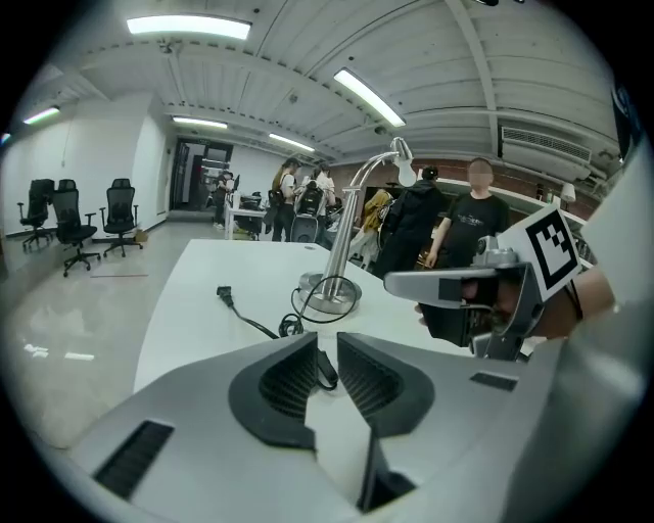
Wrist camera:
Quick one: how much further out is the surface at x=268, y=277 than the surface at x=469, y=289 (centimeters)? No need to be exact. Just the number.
28
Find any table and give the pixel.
x=225, y=296
